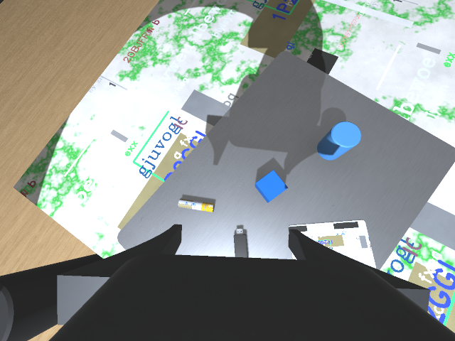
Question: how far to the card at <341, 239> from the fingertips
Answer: 147 mm.

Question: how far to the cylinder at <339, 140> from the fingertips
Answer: 146 mm.

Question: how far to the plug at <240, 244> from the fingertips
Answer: 87 mm.

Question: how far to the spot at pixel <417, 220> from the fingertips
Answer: 219 mm.

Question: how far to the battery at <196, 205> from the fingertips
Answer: 101 mm.

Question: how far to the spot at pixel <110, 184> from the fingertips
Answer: 208 mm.

